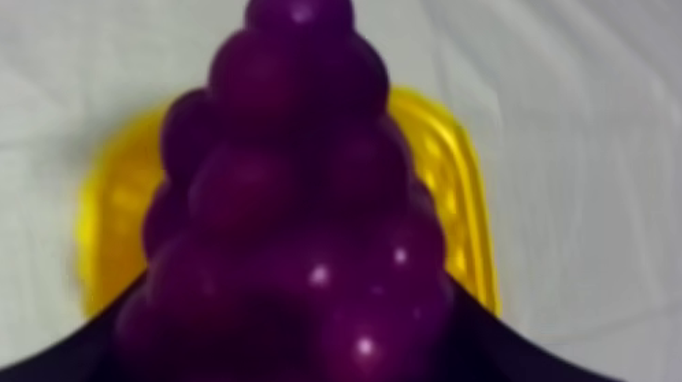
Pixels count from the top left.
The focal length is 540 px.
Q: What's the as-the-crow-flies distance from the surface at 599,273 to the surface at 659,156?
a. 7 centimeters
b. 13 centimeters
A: b
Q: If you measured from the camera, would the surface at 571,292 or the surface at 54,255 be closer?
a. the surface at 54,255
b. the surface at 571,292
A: a
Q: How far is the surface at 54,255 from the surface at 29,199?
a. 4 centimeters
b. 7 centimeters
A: a
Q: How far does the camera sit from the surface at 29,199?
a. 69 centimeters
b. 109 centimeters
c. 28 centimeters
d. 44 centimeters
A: c
